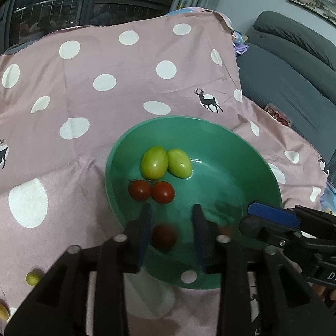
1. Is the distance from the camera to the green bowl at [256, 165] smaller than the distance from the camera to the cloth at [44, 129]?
yes
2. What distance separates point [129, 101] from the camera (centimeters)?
around 37.2 cm
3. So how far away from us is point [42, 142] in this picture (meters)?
around 0.238 m
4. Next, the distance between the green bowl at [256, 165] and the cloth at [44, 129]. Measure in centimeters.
around 40.9 cm
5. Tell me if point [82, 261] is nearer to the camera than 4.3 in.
yes
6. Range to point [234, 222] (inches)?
around 8.2 in
